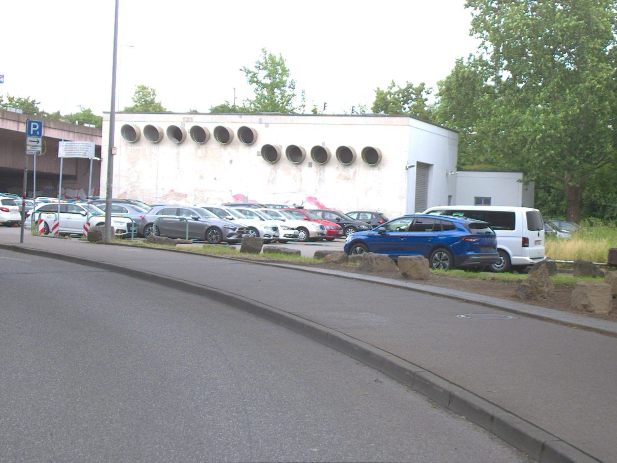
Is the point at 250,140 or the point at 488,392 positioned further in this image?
the point at 250,140

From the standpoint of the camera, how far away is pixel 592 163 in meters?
78.8

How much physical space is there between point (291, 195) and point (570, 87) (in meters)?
18.2

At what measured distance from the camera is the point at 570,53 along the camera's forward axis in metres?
79.1

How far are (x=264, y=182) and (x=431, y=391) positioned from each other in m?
66.4

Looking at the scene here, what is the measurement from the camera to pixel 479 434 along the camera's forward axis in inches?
341

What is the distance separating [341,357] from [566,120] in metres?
64.8

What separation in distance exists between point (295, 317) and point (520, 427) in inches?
280

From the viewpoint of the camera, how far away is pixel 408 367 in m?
11.1

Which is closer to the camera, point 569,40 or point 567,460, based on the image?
point 567,460

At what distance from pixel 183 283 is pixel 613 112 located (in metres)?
59.5

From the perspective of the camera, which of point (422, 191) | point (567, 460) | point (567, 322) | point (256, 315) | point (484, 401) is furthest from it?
point (422, 191)

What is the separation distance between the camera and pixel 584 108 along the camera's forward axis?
3049 inches

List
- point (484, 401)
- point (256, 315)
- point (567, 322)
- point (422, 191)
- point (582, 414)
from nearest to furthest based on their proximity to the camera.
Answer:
point (582, 414) < point (484, 401) < point (567, 322) < point (256, 315) < point (422, 191)

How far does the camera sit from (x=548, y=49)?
78789mm

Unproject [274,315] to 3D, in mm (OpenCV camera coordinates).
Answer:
(-427, 1045, 16511)

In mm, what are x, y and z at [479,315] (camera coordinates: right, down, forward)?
(2055, 1006, 15855)

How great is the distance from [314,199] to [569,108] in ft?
54.9

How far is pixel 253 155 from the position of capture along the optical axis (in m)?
76.8

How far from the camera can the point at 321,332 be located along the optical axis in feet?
46.8

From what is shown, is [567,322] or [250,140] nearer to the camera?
[567,322]

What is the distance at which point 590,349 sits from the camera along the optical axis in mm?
12636

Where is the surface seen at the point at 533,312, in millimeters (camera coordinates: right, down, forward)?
(2762, 992, 16220)
